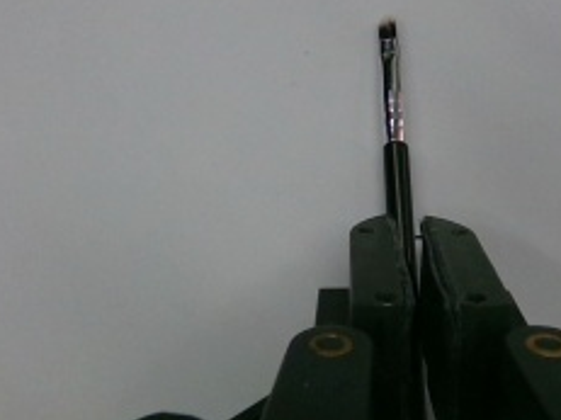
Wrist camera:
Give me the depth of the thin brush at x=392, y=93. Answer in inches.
5.0 inches
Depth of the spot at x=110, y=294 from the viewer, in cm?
11.9 centimetres
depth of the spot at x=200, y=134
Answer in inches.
5.1 inches
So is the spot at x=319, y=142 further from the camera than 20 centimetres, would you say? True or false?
false
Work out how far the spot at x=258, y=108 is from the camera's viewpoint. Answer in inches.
5.1 inches
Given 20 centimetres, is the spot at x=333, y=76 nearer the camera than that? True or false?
true
